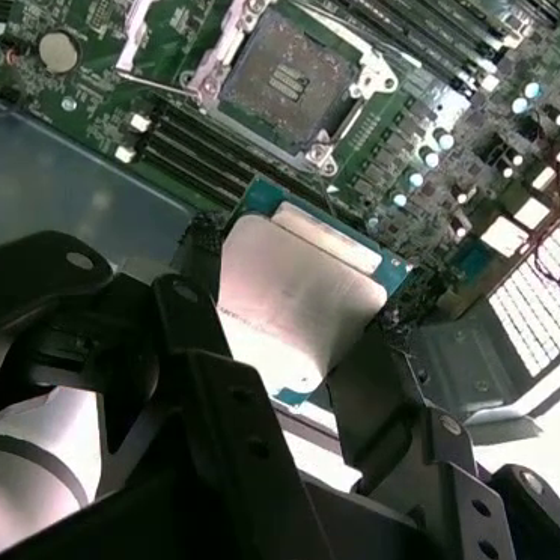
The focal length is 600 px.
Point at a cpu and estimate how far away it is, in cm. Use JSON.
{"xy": [294, 291], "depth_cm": 14.4}
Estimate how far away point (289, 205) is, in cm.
13.4
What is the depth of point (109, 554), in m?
0.065
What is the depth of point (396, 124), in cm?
33.1
